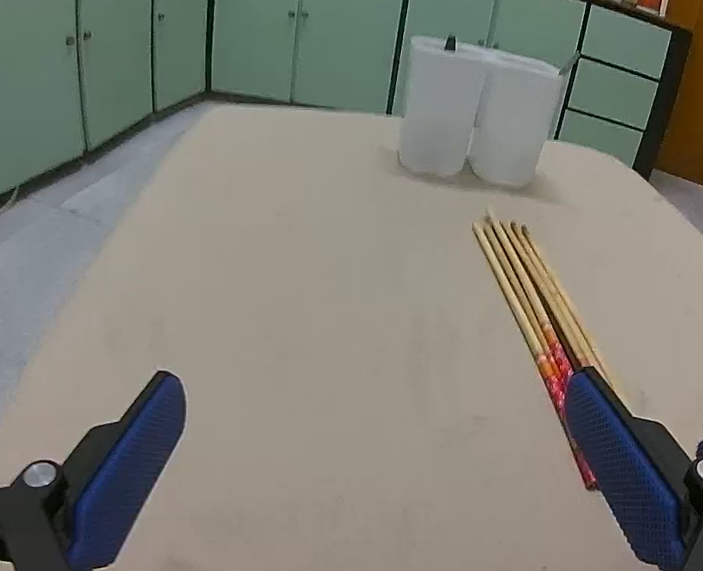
1. How far apart, point to point, are the surface at <343, 69> and the surface at <372, 43>?
approx. 0.18 m
2. the camera and the surface at <564, 103> less than 1.3 m apart? Return a boolean.
false
3. I need the actual distance from the surface at <564, 103> to the surface at <264, 325>, not the on-screen one.
approx. 1.86 m
4. What distance separates the surface at <492, 382> from the surface at <651, 68>?
approx. 1.89 m
